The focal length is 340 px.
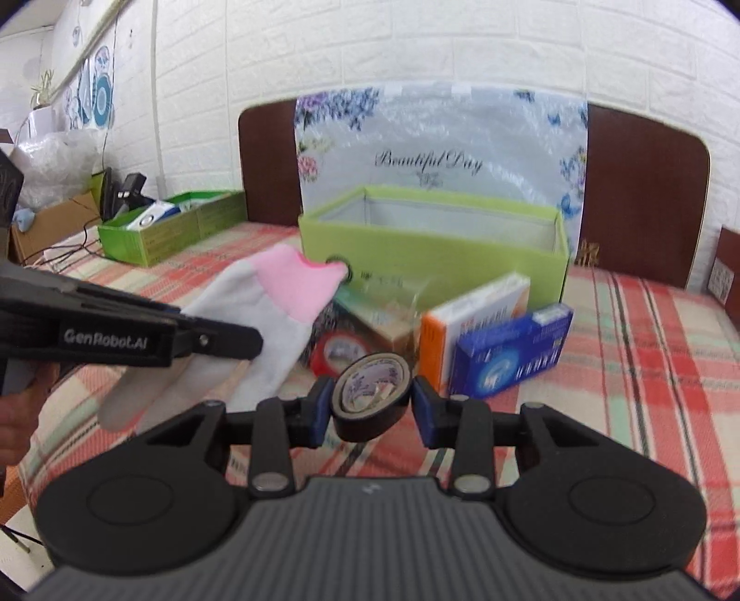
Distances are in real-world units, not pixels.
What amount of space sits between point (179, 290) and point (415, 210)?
0.35 meters

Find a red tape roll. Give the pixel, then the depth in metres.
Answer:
(333, 352), 0.257 metres

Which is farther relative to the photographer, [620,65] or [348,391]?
[620,65]

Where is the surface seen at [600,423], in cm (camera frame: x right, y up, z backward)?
(17.5, -9.4, -20.7)

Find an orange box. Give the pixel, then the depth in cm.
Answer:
[472, 319], 23.4 cm

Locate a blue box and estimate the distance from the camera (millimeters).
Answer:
(509, 352), 226 millimeters

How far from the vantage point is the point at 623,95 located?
0.32m

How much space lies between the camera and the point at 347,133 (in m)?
0.53

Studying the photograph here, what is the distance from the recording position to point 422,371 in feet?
0.81

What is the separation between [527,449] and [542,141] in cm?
46.3

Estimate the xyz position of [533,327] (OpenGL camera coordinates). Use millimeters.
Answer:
(117, -20, -228)

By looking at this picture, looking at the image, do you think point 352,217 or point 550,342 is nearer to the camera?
point 550,342

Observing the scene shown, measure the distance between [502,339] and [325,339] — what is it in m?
0.13

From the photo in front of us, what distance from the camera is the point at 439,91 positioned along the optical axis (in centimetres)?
43.5

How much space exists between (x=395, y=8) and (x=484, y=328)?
1.720 feet

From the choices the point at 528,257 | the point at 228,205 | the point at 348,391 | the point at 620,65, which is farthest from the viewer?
the point at 228,205

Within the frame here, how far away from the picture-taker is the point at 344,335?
0.27 m

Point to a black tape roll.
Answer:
[373, 393]

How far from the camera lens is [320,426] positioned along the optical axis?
0.10 meters

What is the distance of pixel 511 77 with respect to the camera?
15.52 inches

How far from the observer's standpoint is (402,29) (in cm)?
42.2
